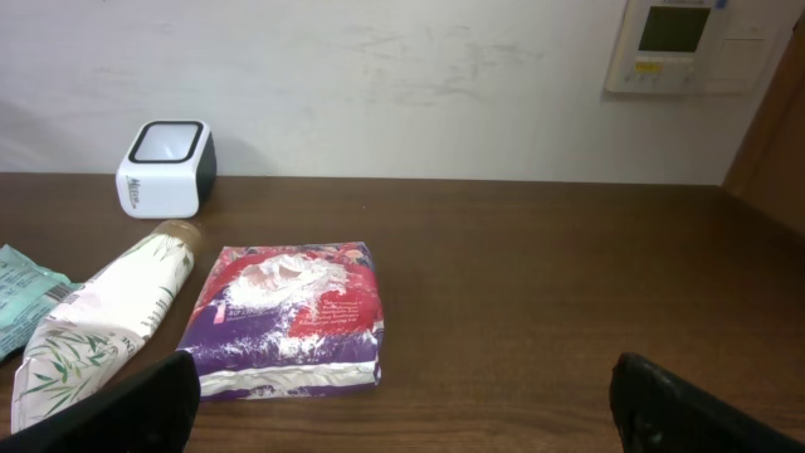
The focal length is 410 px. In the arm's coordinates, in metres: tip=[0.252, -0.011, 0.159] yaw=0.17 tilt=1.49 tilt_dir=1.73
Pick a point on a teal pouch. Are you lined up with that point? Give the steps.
Teal pouch: pixel (34, 287)
Spot straight below the gripper: below the image
Offset right in the image ≈ -0.280 m
Offset up in the image ≈ 0.184 m
Image right, in the arm's axes = (cos(yaw), sin(yaw)) = (cos(0.17), sin(0.17)) = (0.986, 0.169)
Image up, in the arm's axes = (-sin(yaw), cos(yaw)) = (-0.169, 0.986)
Move = offset right · image right + offset up · image up = -0.280 · (0.986, 0.169) + 0.184 · (-0.169, 0.986) = (-0.307, 0.134) m
Target = tip + move = (0.252, -0.011) + (-0.307, 0.134) = (-0.055, 0.123) m
Distance to move = √((-0.307)² + 0.134²) = 0.335 m
Lined up (within 0.02 m)? 0.335 ≥ 0.02, so no
